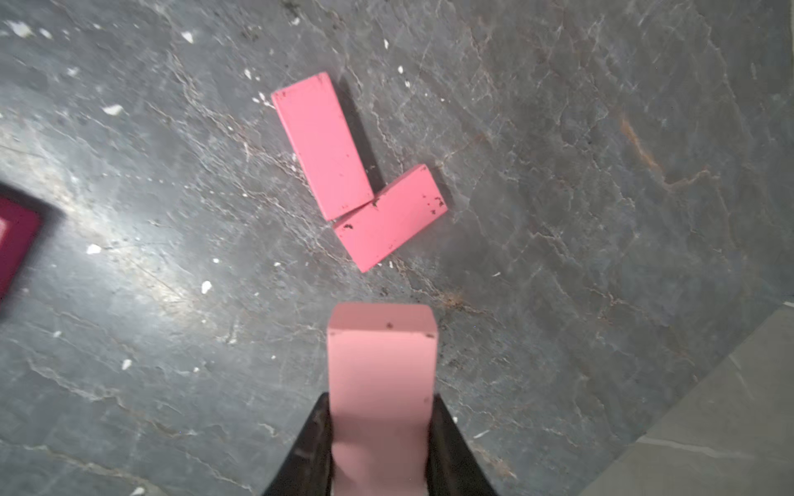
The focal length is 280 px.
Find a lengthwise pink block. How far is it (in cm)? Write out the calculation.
Position in the image: (381, 338)
Opposite edges: (329, 399), (432, 399)
Span in pixels = 432 - 329 = 103 px
Real span ≈ 2.9 cm
Distance = focal length × real span / span in pixels = 280 × 2.9 / 103 = 7.9 cm
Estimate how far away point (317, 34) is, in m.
0.137
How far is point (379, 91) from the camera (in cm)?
14.9
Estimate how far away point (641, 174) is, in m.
0.206
